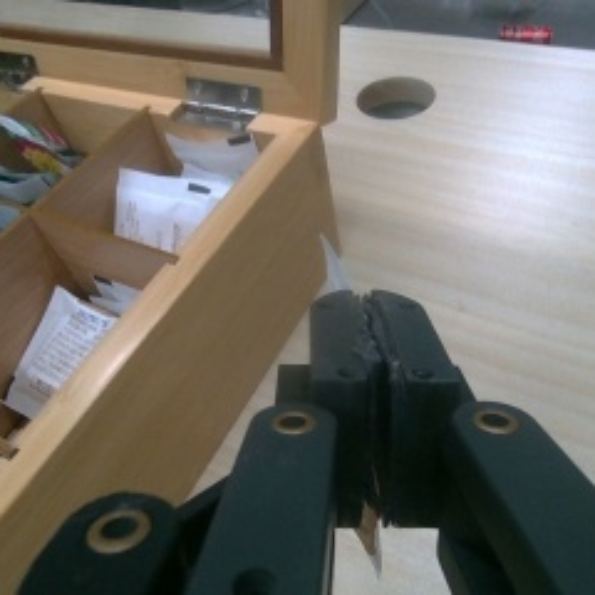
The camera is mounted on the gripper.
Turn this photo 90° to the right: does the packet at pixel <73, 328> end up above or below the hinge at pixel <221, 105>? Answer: Above
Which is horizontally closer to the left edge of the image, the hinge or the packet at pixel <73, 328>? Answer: The packet
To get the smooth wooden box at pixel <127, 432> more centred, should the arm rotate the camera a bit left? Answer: Yes
